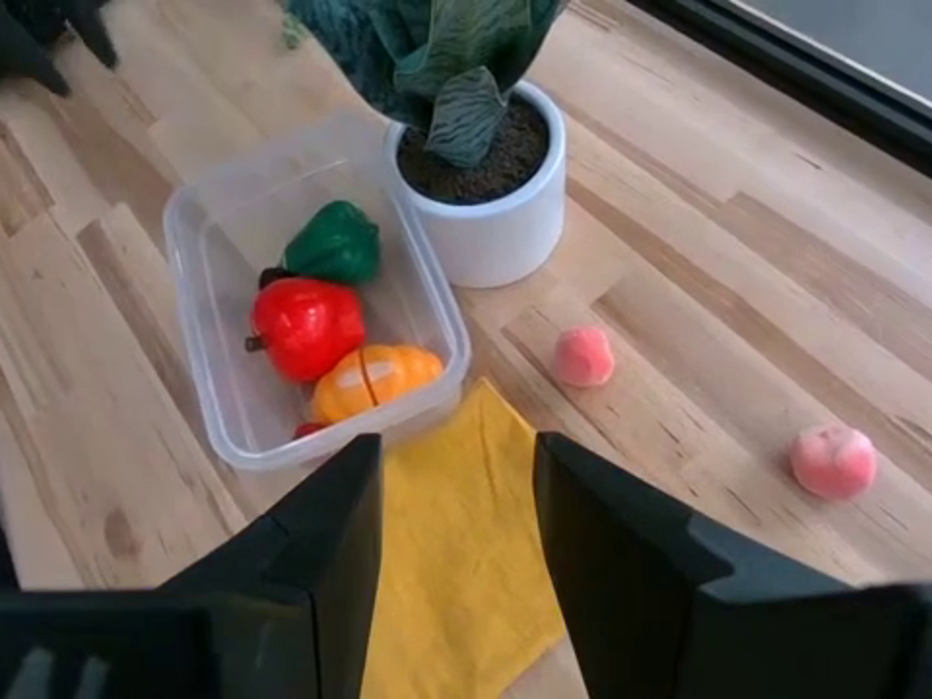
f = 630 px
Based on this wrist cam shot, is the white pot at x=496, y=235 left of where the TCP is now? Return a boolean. False
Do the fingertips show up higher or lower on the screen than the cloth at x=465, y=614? Higher.
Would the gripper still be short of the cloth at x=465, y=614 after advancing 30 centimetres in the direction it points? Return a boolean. False
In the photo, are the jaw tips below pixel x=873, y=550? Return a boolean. False.
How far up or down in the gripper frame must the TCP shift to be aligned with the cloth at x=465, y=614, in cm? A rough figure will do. 17 centimetres down.
